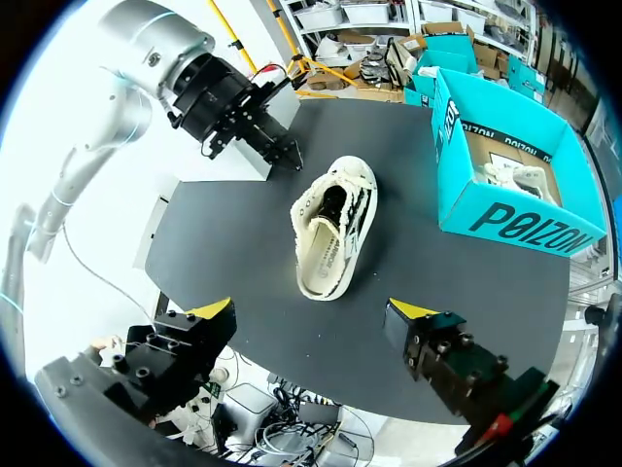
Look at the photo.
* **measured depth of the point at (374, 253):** 0.332 m.
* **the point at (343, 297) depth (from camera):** 0.322 m.
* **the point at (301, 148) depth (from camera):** 0.467 m.
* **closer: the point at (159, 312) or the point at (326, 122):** The point at (326, 122).
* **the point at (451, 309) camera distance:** 0.256 m.
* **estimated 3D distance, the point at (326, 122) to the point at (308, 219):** 0.316 m.
